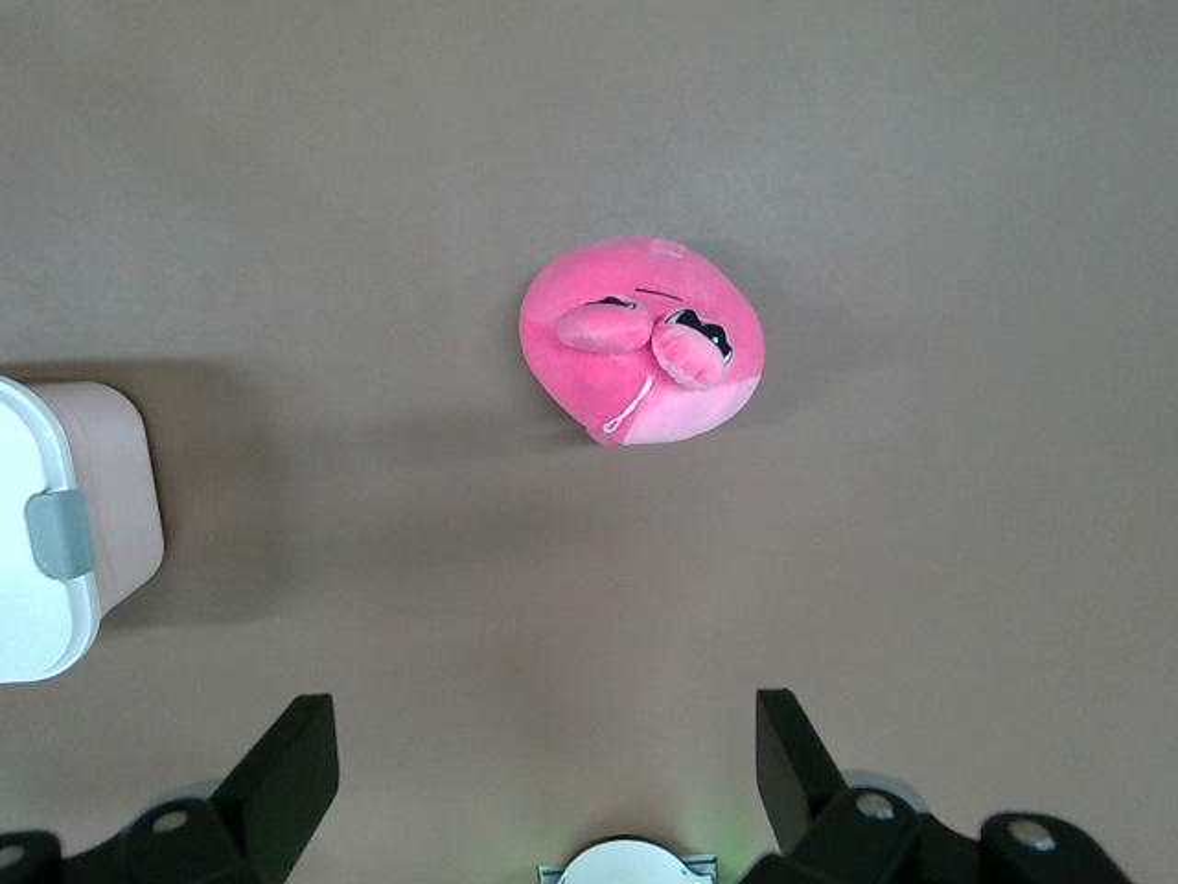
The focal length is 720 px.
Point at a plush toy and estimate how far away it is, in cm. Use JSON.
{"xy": [639, 339], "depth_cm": 44.3}
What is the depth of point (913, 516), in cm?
65.1
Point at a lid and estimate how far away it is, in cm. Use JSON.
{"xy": [46, 547], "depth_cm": 51.1}
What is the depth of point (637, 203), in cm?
59.8
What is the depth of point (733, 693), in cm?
69.6
